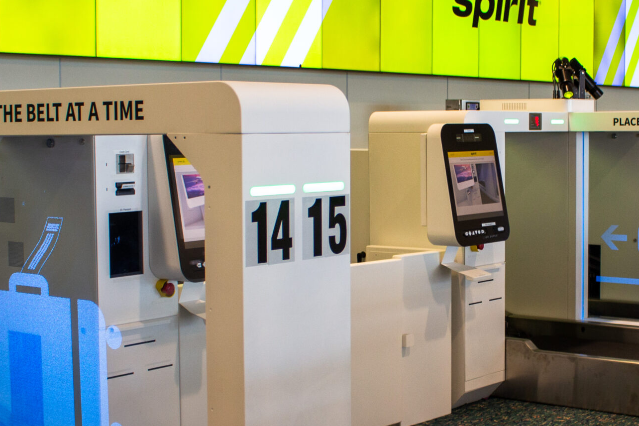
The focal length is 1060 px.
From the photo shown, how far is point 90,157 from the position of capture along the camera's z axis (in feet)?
10.5

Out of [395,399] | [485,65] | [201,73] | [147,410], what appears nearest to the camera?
[147,410]

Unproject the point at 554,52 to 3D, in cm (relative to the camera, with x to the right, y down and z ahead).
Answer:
(225, -154, 996)

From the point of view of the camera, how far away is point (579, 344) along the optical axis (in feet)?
17.8

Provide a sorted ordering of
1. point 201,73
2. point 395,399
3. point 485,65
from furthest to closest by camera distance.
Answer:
point 485,65, point 201,73, point 395,399

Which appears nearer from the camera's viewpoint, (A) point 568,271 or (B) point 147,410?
(B) point 147,410

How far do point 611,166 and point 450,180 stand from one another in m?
1.42

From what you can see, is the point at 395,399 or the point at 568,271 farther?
the point at 568,271

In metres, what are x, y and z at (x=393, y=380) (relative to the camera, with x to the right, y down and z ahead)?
(0.32, 0.71, 4.46)

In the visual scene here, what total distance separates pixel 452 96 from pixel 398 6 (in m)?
1.17

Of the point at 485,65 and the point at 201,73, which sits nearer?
the point at 201,73

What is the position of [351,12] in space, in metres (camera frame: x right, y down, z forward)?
(0.23, -1.46, 7.70)

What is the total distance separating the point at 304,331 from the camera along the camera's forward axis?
6.45 ft

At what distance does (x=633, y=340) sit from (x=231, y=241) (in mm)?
4102

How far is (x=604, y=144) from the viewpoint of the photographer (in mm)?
5546

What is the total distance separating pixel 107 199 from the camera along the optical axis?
10.7ft

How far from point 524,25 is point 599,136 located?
416 cm

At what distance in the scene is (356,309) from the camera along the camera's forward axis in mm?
4240

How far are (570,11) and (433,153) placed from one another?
6128mm

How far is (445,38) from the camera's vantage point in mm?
8599

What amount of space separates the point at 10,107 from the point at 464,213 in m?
2.69

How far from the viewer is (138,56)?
20.7 feet

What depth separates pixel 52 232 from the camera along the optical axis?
3082 millimetres
